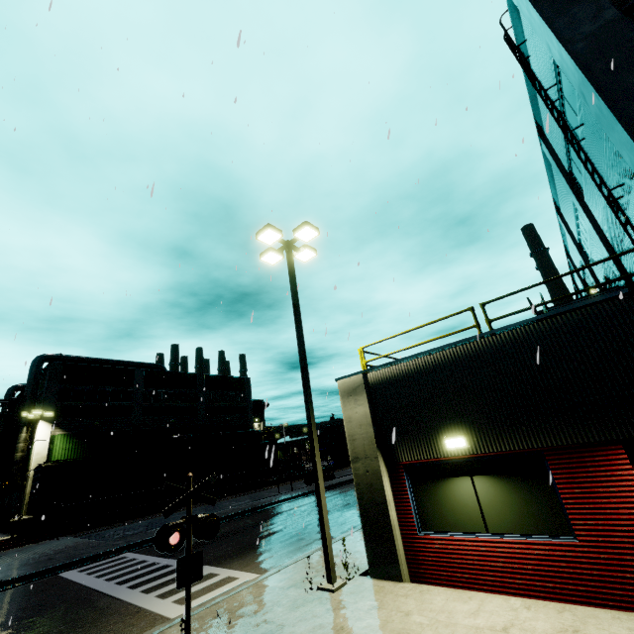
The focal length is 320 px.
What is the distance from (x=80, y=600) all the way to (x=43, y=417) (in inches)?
1068

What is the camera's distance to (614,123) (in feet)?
21.6

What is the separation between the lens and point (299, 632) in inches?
232

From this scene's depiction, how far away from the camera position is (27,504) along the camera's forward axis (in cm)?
2723

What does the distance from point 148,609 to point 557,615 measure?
968 centimetres

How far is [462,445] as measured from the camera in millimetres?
7066

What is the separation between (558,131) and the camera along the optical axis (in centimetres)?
1220

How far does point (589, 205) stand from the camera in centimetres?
1271

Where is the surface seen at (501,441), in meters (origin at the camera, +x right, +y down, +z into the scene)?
(3.92, 2.64, 6.73)

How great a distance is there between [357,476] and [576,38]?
11744 mm

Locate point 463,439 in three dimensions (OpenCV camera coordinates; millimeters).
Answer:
(3263, 2732, 7078)

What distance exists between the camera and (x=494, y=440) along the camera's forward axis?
6.82m

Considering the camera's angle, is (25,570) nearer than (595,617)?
No

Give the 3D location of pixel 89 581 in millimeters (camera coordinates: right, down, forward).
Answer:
(-8511, 9920, 11867)

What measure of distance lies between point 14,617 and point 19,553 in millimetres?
13022

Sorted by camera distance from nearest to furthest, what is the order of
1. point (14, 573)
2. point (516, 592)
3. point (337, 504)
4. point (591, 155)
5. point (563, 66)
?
point (516, 592) < point (563, 66) < point (591, 155) < point (14, 573) < point (337, 504)

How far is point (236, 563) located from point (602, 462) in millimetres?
11686

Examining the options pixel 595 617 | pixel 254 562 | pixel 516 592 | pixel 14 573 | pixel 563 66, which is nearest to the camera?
pixel 595 617

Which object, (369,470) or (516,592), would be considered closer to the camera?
(516,592)

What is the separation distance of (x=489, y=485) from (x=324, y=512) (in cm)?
400

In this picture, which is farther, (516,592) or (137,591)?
(137,591)

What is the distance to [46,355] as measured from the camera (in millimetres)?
32594

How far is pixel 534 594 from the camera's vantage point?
233 inches
